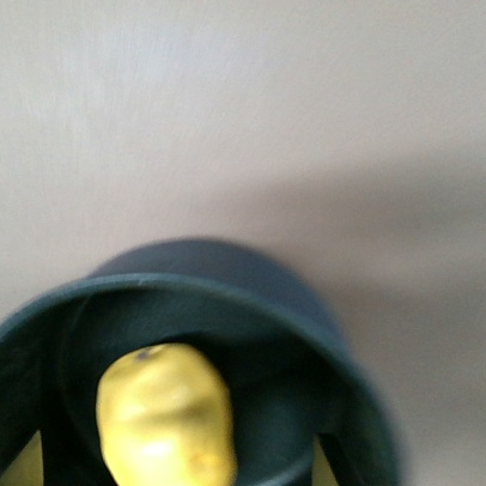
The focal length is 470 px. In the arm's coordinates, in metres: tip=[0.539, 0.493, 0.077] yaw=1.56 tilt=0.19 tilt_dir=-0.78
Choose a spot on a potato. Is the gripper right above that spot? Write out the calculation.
Potato: at (166, 427)
Where the gripper would land: (197, 394)
Error right in the image ≈ -0.011 m
Error up in the image ≈ -0.009 m
Image right, in the arm's axes = (cos(yaw), sin(yaw)) = (cos(1.56), sin(1.56)) = (0.011, 1.000)
Image up, in the arm's axes = (-sin(yaw), cos(yaw)) = (-1.000, 0.011)
Move = error right × image right + error up × image up = -0.011 × (0.011, 1.000) + (-0.009) × (-1.000, 0.011) = (0.009, -0.011) m
Target = tip + move = (0.539, 0.493) + (0.009, -0.011) = (0.548, 0.482) m
Distance to move = √(0.009² + (-0.011)²) = 0.014 m
Lined up (within 0.02 m)? 0.014 < 0.02, so yes
